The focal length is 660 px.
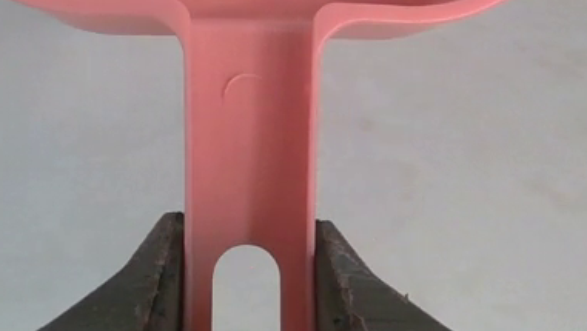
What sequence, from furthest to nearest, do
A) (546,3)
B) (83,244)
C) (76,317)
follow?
(546,3)
(83,244)
(76,317)

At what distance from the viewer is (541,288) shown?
30.1 cm

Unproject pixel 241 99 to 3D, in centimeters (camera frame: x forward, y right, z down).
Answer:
(12.8, -1.0, -1.3)

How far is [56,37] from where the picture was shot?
0.999ft

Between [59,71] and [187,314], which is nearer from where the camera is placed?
[187,314]

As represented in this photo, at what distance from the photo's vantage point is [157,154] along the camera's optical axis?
299 millimetres

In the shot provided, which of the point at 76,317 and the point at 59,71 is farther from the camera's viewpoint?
the point at 59,71

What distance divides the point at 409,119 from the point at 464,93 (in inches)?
1.17

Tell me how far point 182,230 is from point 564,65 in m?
0.246

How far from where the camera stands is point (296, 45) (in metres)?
0.130

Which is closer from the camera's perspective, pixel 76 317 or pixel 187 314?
pixel 76 317

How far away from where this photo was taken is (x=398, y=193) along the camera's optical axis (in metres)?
0.304

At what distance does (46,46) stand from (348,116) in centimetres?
14.4

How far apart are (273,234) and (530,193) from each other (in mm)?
212

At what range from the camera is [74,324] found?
0.088 meters

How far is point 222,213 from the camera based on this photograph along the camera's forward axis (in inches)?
5.01

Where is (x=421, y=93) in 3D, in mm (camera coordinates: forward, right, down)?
(312, 59, -34)

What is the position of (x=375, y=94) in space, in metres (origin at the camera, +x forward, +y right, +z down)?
(0.310, 0.038, -0.033)

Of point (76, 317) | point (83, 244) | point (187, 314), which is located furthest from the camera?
point (83, 244)

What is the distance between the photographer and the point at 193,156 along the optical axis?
126 millimetres

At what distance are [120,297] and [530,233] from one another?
9.70 inches

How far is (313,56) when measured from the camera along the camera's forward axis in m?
0.128

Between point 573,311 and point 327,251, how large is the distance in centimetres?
21.6
